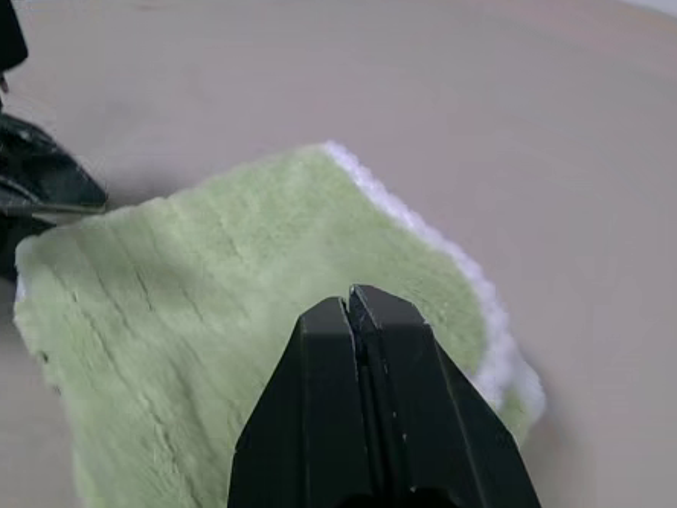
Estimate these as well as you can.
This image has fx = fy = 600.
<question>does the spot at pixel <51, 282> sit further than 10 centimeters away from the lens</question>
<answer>Yes</answer>
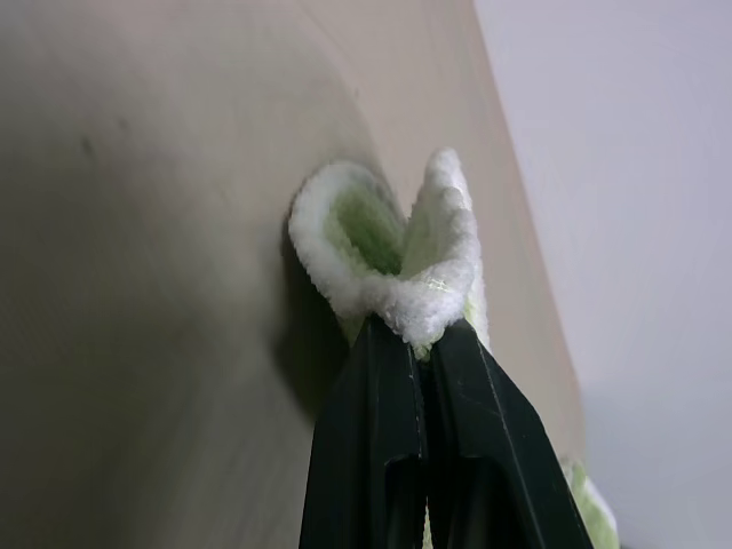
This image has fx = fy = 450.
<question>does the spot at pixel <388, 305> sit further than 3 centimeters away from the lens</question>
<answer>Yes</answer>
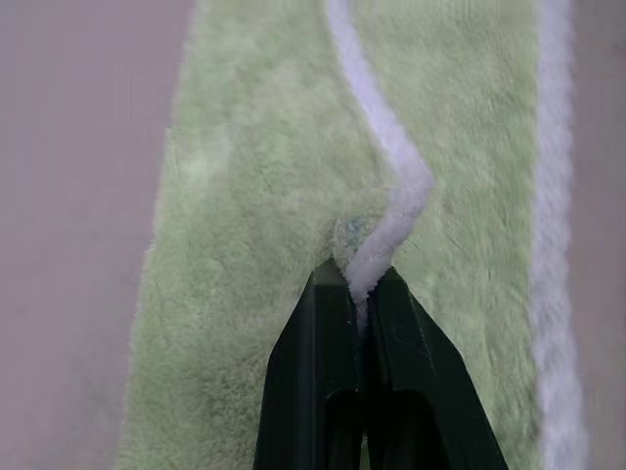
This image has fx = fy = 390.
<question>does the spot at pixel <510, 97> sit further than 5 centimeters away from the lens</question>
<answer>Yes</answer>
